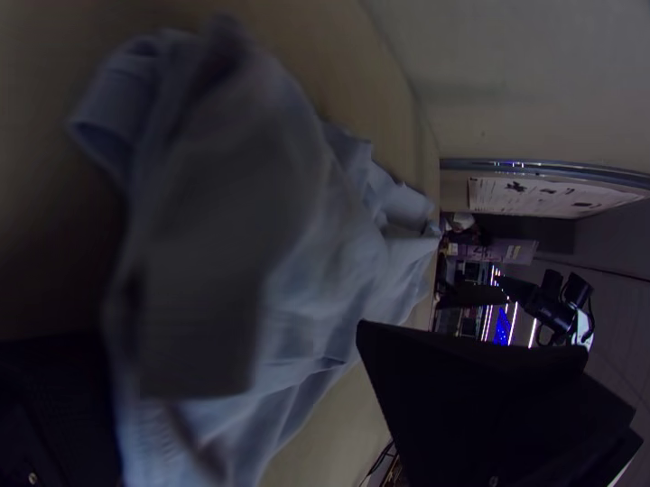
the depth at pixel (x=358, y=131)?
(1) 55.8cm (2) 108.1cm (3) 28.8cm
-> 3
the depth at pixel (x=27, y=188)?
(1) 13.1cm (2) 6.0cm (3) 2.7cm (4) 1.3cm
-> 2
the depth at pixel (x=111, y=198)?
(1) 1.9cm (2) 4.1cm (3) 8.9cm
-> 3
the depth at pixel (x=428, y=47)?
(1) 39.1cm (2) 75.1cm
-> 1
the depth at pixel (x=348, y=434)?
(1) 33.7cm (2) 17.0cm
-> 1
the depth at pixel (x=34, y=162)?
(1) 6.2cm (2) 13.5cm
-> 1
